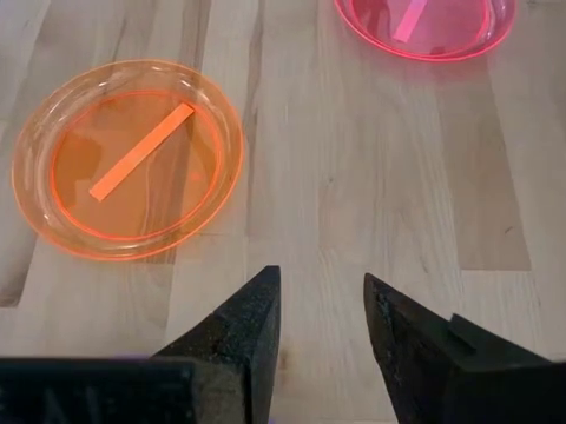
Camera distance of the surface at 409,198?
approximately 0.266 m

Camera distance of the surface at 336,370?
approximately 0.224 m

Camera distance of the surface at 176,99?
approximately 0.293 m

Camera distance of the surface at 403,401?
approximately 0.079 m

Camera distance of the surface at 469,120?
approximately 0.291 m

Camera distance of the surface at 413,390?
approximately 0.074 m

